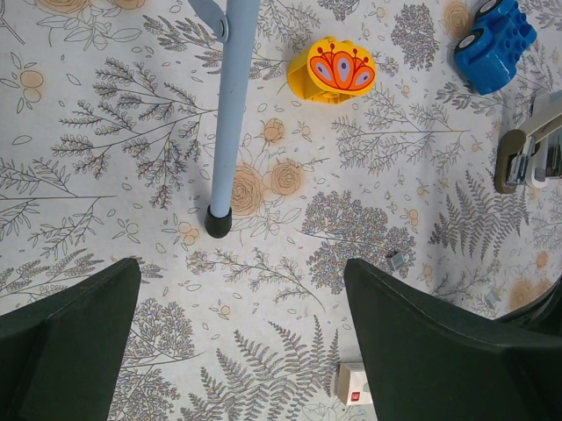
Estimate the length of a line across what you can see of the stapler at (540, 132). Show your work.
Actual span ≈ 9.3 cm
Endpoints: (535, 99), (547, 179)
Span in the image = sqrt((547 - 535)^2 + (179 - 99)^2) = 81 px
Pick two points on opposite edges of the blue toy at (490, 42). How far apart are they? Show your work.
Actual span ≈ 5.1 cm
Endpoints: (471, 31), (518, 59)
Span in the image = sqrt((518 - 471)^2 + (59 - 31)^2) = 55 px
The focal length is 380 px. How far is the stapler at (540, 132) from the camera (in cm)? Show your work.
Depth = focal length * actual span / span in the image = 380 * 9.3 / 81 = 43.6 cm
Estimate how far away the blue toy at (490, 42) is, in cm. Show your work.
Depth = focal length * actual span / span in the image = 380 * 5.1 / 55 = 35.2 cm
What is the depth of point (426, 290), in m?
0.373
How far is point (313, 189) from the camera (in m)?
0.318
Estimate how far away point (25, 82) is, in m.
0.235
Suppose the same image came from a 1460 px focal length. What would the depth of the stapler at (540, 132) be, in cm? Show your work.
Depth = focal length * actual span / span in the image = 1460 * 9.3 / 81 = 167.6 cm
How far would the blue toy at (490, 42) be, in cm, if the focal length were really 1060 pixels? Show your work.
Depth = focal length * actual span / span in the image = 1060 * 5.1 / 55 = 98.3 cm
